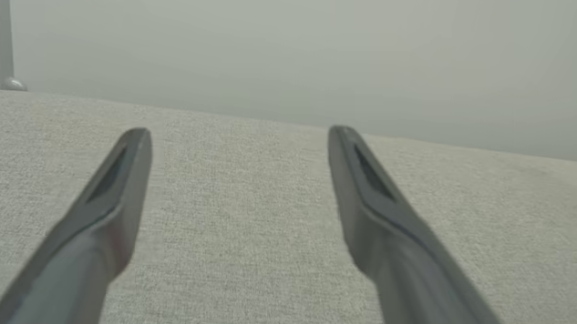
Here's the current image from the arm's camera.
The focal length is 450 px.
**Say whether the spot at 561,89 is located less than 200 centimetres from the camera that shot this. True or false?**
True.

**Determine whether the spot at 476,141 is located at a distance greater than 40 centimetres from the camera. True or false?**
True.

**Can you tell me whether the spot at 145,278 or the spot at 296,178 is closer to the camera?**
spot at 145,278

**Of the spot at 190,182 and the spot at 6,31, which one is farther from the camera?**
spot at 6,31

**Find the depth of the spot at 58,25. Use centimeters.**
59.4

